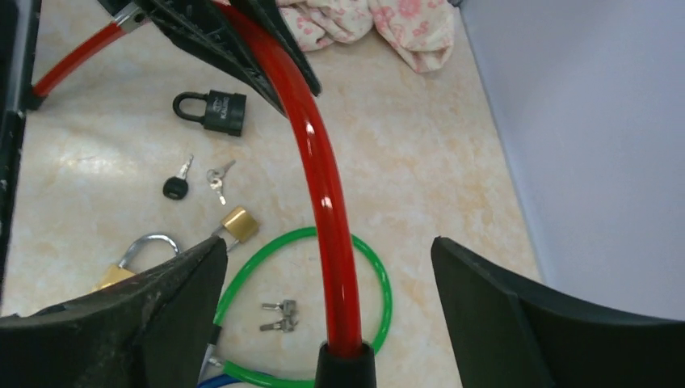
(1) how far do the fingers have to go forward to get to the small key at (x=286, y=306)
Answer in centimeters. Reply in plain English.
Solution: Along the gripper's pointing direction, the small key at (x=286, y=306) lies ahead of the fingertips by 8.9 centimeters.
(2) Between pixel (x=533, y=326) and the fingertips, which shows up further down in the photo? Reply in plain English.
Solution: In the photo, pixel (x=533, y=326) appears further down.
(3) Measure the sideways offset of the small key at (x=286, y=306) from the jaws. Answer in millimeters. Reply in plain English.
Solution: The off-center distance of the small key at (x=286, y=306) from the gripper centerline is 63 millimeters to the left.
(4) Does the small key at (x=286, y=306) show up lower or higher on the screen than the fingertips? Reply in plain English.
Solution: The small key at (x=286, y=306) is lower in the shot.
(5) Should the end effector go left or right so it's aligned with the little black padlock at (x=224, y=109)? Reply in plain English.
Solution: The lateral correction needed for the little black padlock at (x=224, y=109) is to the left.
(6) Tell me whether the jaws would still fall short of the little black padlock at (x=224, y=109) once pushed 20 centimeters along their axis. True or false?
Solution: True.
